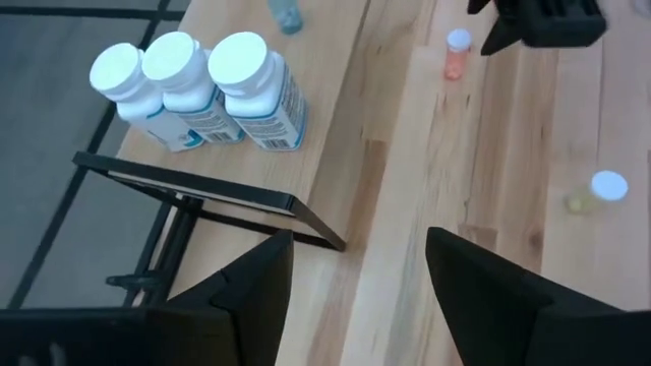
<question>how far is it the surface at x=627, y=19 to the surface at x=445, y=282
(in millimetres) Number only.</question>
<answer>497</answer>
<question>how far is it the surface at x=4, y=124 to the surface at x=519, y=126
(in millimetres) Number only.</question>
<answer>2366</answer>
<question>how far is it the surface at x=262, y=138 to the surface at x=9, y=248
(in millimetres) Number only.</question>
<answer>1870</answer>
